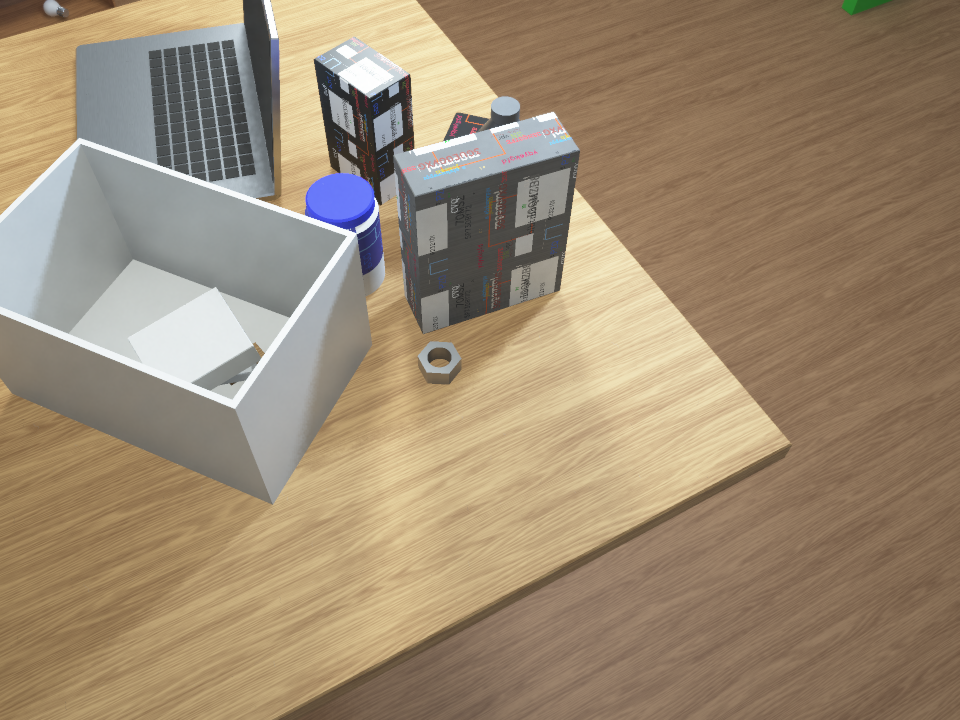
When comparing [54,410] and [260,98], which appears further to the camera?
[260,98]

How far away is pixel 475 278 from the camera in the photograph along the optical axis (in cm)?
90.4

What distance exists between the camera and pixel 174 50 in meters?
1.187

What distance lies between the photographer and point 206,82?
1151 millimetres

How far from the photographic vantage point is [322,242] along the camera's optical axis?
0.818 metres

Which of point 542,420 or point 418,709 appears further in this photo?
point 418,709

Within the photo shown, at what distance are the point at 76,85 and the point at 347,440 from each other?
0.640m

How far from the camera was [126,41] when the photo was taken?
1198 millimetres

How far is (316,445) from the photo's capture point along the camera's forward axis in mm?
867

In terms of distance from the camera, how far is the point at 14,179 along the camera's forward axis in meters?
1.064

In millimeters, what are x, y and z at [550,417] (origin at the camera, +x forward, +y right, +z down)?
(890, 70, 57)

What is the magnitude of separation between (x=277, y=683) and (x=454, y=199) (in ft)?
1.442

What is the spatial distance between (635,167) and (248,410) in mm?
1895

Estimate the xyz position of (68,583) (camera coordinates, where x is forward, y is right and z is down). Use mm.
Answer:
(785, -360, 196)

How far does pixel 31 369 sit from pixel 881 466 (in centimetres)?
168.9

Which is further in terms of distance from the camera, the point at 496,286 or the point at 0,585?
the point at 496,286

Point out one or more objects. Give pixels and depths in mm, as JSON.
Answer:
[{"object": "nut", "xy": [439, 353], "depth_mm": 920}, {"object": "laptop", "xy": [190, 101], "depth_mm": 1130}]

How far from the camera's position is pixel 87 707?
0.726 metres
